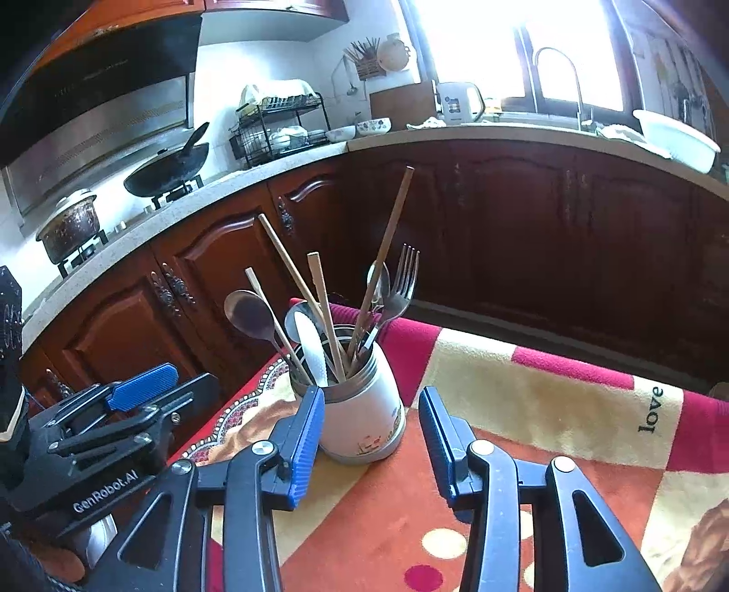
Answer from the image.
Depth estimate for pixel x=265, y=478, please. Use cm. It's 7.0 cm away.
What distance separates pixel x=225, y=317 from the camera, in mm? About 754 mm from the camera.
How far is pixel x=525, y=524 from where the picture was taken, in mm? Approximately 184 mm.
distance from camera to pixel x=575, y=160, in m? I'd estimate 0.521 m.
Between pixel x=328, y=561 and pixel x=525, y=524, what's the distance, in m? It's about 0.193 m.
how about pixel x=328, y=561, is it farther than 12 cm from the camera Yes.
